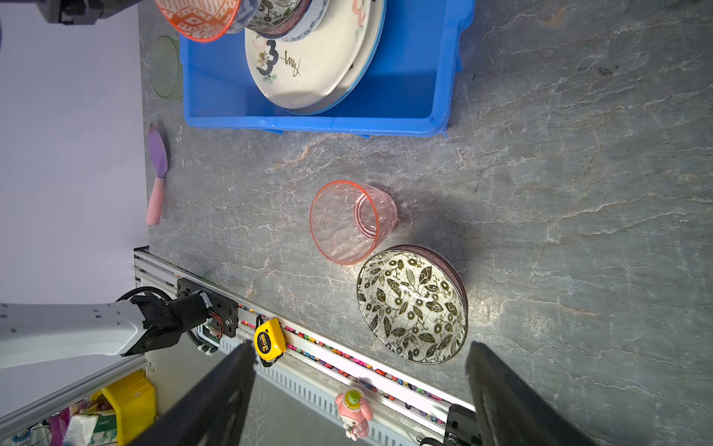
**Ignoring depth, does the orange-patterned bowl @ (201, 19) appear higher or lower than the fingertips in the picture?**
higher

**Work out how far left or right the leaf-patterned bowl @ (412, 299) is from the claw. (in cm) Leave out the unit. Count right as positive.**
6.5

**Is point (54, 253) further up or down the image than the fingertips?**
up

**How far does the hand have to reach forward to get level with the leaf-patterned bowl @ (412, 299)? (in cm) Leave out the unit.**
16.4

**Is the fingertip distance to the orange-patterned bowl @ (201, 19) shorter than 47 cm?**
yes

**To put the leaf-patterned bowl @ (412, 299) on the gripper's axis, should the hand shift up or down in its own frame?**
down

